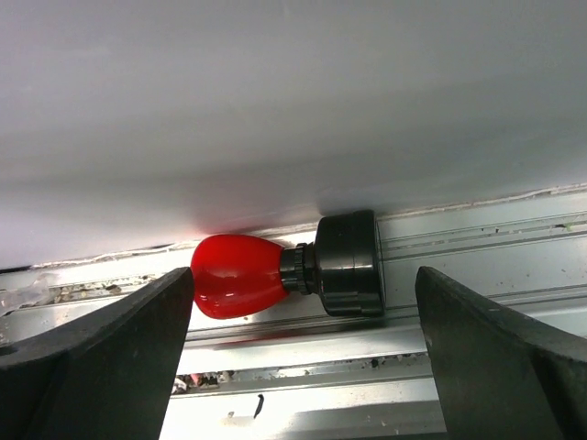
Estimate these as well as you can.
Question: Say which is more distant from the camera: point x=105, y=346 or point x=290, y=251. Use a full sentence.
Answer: Between point x=105, y=346 and point x=290, y=251, the object deeper in the scene is point x=290, y=251.

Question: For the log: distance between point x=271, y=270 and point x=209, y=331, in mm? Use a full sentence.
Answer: Measured point to point, point x=271, y=270 and point x=209, y=331 are 40 millimeters apart.

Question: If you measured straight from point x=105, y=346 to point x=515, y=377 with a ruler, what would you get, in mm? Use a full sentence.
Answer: A string stretched from point x=105, y=346 to point x=515, y=377 would measure 82 millimeters.

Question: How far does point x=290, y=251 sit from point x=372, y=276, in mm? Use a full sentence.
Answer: As the crow flies, point x=372, y=276 to point x=290, y=251 is 35 millimeters.

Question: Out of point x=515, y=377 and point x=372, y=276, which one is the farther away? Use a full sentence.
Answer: For point x=515, y=377 versus point x=372, y=276, the deeper object is point x=372, y=276.

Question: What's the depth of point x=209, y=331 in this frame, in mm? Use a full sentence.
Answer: From where the picture was taken, point x=209, y=331 is about 168 millimeters away.

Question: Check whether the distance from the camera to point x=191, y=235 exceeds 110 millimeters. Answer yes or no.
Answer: yes

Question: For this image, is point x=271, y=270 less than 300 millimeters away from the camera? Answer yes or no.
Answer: yes

